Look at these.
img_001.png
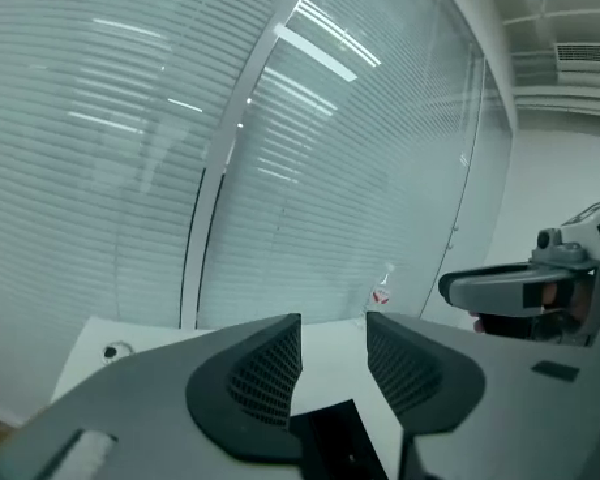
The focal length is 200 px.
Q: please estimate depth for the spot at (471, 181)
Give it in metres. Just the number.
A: 0.820
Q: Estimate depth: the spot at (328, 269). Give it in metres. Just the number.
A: 0.585
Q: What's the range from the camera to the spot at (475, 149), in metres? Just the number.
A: 0.764
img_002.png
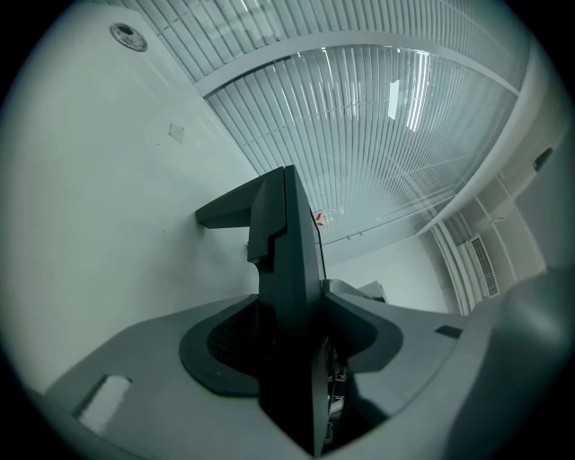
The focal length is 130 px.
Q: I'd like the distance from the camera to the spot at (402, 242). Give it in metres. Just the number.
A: 1.722
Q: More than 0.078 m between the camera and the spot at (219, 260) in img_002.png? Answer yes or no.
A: yes
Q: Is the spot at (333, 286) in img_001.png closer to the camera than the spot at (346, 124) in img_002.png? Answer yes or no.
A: no
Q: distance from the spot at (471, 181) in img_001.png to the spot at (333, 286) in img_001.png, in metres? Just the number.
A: 0.984
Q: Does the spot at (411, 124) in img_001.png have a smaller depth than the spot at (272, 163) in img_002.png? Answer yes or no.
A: no
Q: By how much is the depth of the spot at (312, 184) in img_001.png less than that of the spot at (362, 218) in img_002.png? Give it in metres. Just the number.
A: 0.343
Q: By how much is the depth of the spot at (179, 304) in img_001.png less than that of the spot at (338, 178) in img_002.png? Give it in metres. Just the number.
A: 0.083
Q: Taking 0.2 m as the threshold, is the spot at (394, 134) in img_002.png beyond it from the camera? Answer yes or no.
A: yes
